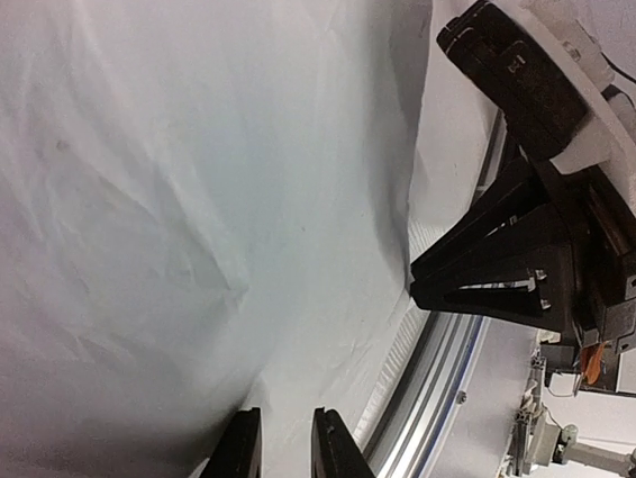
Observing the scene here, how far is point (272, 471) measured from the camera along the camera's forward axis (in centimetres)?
14.1

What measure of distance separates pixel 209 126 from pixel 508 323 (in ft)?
1.43

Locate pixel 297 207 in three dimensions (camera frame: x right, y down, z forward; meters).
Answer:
(-0.007, -0.011, 0.135)

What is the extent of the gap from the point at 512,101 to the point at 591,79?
3.3 centimetres

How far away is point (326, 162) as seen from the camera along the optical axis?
14.5cm

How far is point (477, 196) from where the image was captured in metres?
0.32

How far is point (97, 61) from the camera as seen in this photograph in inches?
2.92

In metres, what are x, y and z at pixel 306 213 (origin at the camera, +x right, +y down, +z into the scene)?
(-0.004, -0.009, 0.140)

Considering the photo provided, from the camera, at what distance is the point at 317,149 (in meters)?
0.14

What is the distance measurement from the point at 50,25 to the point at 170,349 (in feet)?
0.30

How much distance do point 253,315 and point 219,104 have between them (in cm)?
6.8

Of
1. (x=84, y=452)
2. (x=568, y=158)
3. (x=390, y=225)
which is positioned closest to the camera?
(x=84, y=452)

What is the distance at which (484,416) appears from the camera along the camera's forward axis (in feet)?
1.25

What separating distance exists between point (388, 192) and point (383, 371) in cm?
10.4

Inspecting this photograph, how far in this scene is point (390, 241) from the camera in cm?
18.6

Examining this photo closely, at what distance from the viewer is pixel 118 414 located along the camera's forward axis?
87mm

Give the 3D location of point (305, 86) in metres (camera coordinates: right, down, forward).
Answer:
(-0.004, -0.056, 0.132)

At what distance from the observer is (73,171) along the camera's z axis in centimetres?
7.4

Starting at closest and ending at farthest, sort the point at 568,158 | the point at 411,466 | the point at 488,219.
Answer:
the point at 568,158
the point at 488,219
the point at 411,466

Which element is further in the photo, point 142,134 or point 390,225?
point 390,225

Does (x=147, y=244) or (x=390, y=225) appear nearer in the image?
(x=147, y=244)

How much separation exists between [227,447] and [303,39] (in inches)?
5.18

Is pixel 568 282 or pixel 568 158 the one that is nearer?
pixel 568 158
